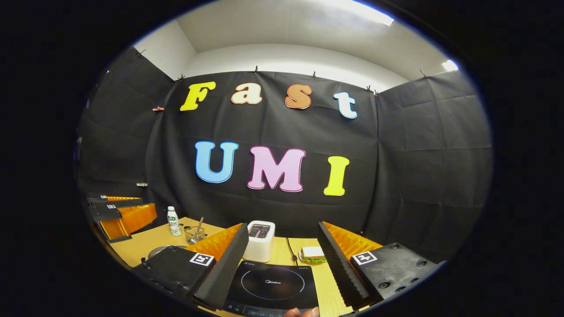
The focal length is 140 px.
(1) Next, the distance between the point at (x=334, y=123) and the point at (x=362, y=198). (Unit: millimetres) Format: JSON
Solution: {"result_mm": 686}
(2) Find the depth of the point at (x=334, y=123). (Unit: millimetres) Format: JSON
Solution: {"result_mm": 1005}
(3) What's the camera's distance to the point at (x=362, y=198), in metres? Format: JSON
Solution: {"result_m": 0.94}
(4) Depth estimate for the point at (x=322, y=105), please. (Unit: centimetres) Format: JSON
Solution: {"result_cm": 103}
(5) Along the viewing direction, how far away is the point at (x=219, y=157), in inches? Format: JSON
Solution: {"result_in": 37}
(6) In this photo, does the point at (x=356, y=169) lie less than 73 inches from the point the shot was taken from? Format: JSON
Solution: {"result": true}
